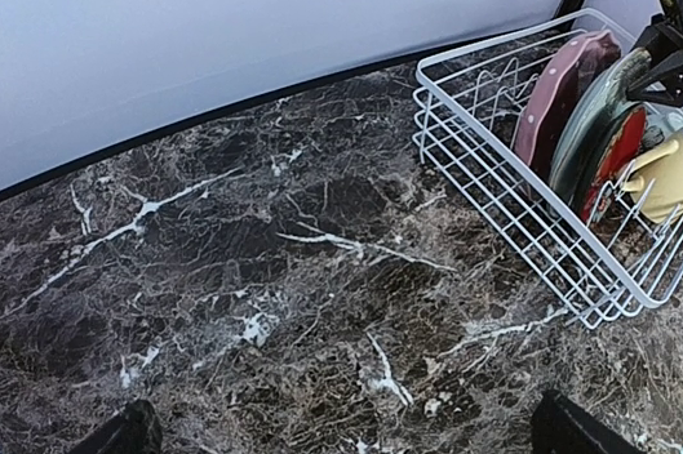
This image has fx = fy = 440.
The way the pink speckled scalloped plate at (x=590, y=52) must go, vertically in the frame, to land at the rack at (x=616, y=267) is down.
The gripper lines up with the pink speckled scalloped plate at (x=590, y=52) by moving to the right.
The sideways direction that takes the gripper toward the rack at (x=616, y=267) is right.
